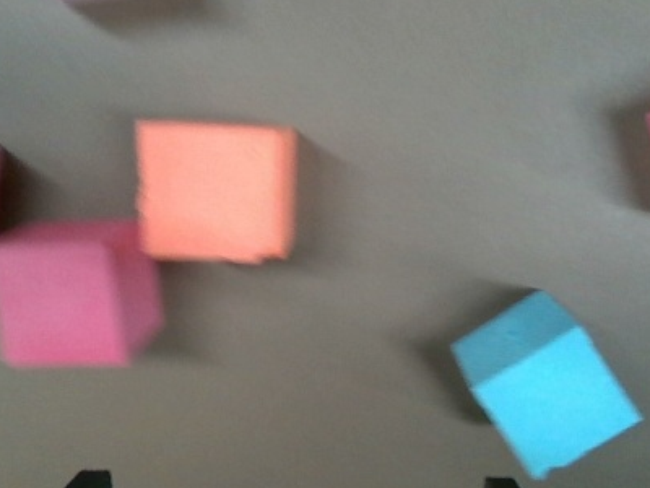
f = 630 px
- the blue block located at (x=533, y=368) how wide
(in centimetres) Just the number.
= 5.9
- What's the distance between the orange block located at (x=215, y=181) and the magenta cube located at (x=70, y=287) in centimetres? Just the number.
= 8.6
